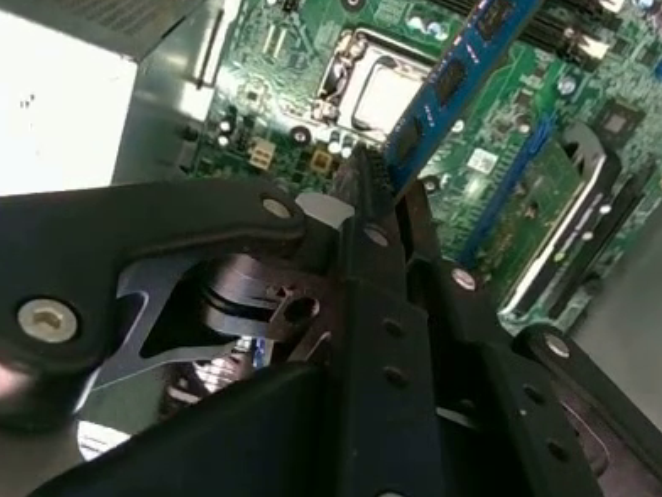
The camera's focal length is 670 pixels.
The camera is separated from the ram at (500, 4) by 16 centimeters.
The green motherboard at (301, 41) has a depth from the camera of 33 centimeters.
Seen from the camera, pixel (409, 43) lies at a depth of 32 centimeters.
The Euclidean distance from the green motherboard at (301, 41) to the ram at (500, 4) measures 18 centimeters.
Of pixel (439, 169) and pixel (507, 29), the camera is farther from pixel (439, 169).
